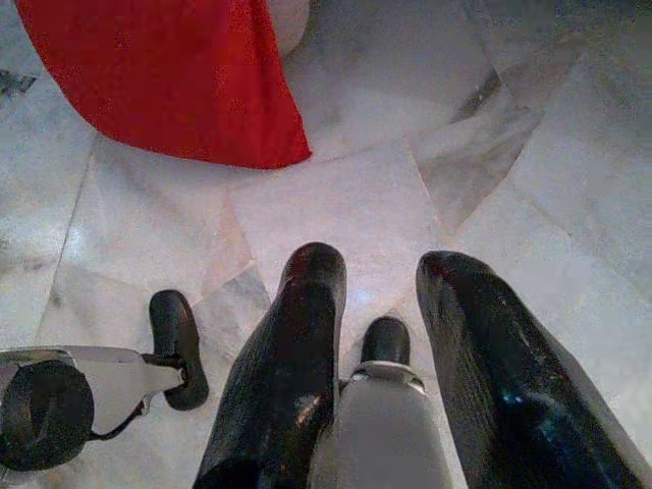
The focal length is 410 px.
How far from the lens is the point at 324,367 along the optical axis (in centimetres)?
6.0

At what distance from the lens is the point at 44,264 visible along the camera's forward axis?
0.713 m

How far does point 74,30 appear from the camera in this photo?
47.0cm

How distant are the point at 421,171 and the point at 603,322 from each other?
13.54 inches

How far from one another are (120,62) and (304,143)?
27.0cm

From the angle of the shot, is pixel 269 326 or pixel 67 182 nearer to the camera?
pixel 269 326

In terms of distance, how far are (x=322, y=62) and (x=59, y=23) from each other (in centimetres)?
36.1

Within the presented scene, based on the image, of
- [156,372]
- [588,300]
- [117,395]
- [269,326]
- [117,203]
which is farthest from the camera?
[117,203]

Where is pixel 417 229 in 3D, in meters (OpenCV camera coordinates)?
(0.138, -0.013, 0.635)

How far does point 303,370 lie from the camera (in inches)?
2.32

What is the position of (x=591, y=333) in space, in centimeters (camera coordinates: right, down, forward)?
(38.3, 13.9, 59.5)

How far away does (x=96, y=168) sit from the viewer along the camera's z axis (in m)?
0.710

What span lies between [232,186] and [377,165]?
0.238 m

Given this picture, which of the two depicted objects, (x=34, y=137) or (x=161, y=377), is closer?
(x=161, y=377)

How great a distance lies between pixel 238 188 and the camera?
674mm

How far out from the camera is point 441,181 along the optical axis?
2.085ft

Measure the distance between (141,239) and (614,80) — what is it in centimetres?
78.8

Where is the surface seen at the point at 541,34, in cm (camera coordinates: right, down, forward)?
(33.0, -31.5, 63.3)

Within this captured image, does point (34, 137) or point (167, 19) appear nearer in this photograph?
point (167, 19)

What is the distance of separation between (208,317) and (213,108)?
0.332 metres

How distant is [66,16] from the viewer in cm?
45.6

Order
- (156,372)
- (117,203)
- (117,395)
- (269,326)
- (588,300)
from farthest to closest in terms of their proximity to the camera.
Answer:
(117,203)
(588,300)
(156,372)
(117,395)
(269,326)

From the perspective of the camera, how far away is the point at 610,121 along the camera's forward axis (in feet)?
2.012
